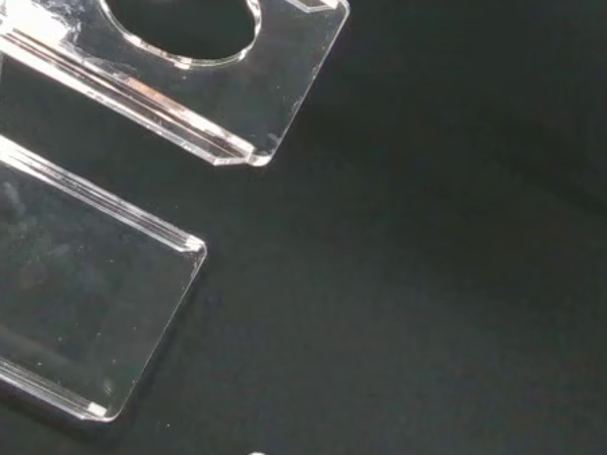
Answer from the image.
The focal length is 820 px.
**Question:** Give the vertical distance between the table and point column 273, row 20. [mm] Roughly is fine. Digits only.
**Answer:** 185

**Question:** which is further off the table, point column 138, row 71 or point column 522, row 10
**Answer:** point column 138, row 71

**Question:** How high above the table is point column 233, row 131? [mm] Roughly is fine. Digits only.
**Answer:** 184

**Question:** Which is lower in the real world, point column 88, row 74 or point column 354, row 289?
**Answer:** point column 354, row 289

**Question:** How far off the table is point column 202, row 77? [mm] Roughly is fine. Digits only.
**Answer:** 184

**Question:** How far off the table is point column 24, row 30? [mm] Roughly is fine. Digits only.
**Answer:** 179

